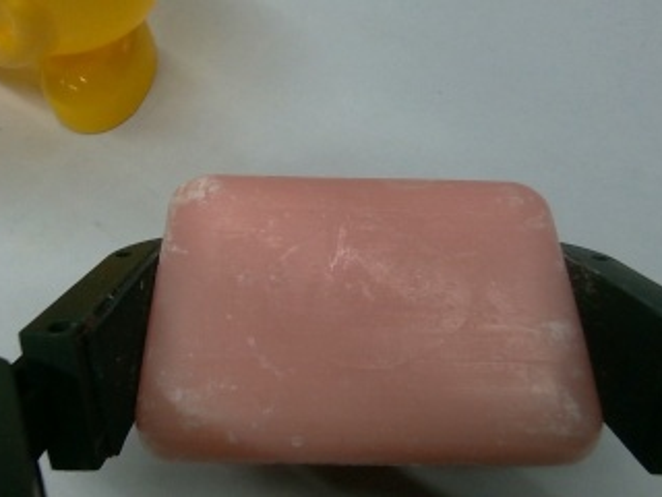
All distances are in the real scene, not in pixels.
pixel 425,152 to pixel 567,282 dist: 7 centimetres
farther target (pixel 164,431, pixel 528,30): pixel 528,30
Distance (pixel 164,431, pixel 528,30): 18 centimetres
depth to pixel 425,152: 14 centimetres
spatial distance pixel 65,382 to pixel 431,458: 5 centimetres
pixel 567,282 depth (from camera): 8 centimetres
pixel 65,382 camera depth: 6 centimetres
